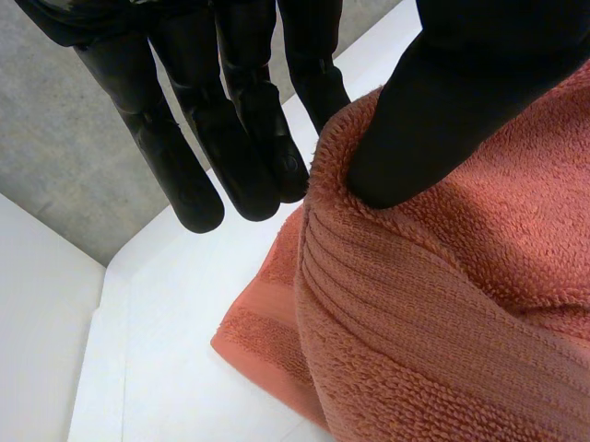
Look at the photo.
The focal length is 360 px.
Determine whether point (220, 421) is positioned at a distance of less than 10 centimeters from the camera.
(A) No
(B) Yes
(A)

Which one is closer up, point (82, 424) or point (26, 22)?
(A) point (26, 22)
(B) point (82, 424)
(B)

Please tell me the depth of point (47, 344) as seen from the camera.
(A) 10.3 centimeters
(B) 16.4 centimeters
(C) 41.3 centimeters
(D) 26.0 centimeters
(C)

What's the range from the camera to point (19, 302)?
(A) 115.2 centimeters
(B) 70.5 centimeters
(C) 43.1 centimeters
(C)

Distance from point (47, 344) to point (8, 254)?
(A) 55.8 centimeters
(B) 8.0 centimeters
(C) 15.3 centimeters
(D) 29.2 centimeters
(C)

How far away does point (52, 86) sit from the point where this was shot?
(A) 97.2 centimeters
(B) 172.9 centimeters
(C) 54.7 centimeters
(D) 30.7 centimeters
(C)

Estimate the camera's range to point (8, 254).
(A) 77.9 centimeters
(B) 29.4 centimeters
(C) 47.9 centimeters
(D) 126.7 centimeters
(C)

